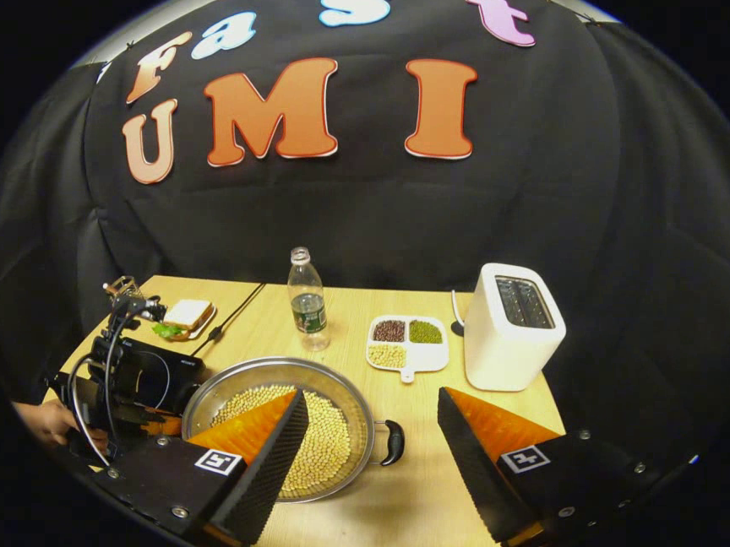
<question>depth of the table located at 412,481
Reply in plain English.</question>
<answer>It's 25.5 centimetres away.</answer>
<question>From this vantage point, how far off is the white toaster located at 514,325? Reply in plain English.</question>
<answer>That's 32.9 centimetres.</answer>
<question>Need the farther of the spot at pixel 405,116 and the spot at pixel 473,468 from the camera. Reply in plain English.</question>
<answer>The spot at pixel 405,116 is more distant.</answer>
<question>What depth would a depth sensor at the camera report for the spot at pixel 245,132? Reply in plain English.</question>
<answer>The spot at pixel 245,132 sits about 57.5 centimetres away.</answer>
<question>Which one is closer to the lens, the spot at pixel 188,408 or the spot at pixel 292,411, in this image? Reply in plain English.</question>
<answer>Should be the spot at pixel 292,411.</answer>
<question>Distance from the table located at 412,481 to the white toaster located at 514,325? Reply in plain English.</question>
<answer>About 28.4 centimetres.</answer>
<question>How far into the scene is the spot at pixel 275,209, counting from the camera? Reply in plain English.</question>
<answer>That's 70.3 centimetres.</answer>
<question>What's the spatial distance between the spot at pixel 405,116 and the spot at pixel 188,408? Reply in plain English.</question>
<answer>They're about 77.9 centimetres apart.</answer>
